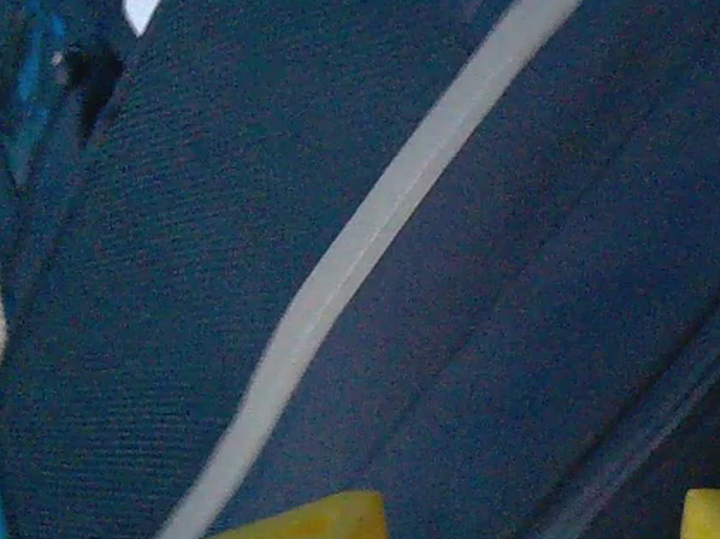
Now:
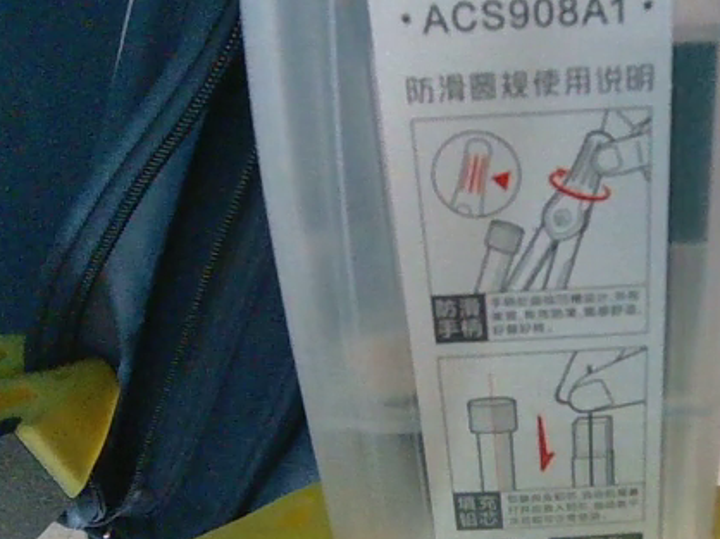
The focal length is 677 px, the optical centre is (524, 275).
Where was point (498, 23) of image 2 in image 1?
out of view
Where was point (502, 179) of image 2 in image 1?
out of view
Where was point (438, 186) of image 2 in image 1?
out of view
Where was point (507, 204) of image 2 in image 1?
out of view
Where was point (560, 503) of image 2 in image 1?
out of view
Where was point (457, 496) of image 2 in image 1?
out of view
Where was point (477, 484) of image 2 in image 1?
out of view
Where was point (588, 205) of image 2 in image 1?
out of view
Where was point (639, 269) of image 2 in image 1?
out of view
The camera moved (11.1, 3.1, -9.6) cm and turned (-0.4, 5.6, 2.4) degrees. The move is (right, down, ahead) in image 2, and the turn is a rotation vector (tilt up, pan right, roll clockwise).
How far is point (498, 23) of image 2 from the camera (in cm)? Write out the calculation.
In image 1: out of view, so can't triangulate
Depth by eye ≈ 5.6 cm
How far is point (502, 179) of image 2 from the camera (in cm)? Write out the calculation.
In image 1: out of view, so can't triangulate
Depth by eye ≈ 6.0 cm
